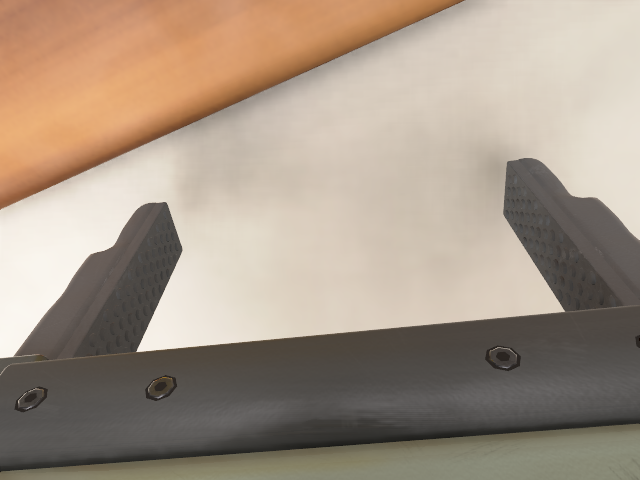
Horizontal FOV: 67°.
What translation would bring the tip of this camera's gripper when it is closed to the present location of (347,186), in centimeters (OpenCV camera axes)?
(0.5, -1.0, 2.3)

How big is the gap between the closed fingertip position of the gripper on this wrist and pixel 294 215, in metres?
0.03

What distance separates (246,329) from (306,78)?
11.8 centimetres

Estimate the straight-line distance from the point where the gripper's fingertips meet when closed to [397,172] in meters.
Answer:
0.04

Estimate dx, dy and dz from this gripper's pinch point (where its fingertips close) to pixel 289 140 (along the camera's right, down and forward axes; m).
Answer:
(-0.016, -0.025, 0.014)

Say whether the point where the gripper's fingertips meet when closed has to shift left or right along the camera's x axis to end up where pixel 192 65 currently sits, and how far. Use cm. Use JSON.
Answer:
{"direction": "left", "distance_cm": 4.3}

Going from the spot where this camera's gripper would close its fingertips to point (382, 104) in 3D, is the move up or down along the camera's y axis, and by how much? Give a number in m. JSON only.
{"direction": "up", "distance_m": 0.037}

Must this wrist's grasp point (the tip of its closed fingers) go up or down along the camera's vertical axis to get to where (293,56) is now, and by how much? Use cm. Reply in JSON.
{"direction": "up", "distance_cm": 4.3}

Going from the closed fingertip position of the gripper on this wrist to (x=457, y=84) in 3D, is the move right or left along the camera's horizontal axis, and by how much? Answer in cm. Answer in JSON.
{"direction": "right", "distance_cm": 4.2}

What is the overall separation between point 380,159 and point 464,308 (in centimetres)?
8.3

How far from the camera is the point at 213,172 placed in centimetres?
18.4

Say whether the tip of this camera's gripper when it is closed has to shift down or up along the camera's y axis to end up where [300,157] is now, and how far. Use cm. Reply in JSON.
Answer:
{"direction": "up", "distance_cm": 2.0}

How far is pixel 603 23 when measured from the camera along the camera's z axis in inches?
6.14

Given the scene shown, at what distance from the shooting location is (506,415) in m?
0.06

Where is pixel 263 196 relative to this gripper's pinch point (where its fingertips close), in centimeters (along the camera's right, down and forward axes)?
(-2.7, -0.6, 2.6)

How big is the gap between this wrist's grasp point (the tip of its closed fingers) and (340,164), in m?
0.03

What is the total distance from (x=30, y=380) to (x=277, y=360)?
0.04 meters

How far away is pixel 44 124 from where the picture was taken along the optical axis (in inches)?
5.99

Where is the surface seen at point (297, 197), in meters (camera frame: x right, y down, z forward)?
(-0.009, -0.017, 0.190)

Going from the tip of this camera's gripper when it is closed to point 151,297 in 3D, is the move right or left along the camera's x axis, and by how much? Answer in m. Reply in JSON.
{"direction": "left", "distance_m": 0.054}
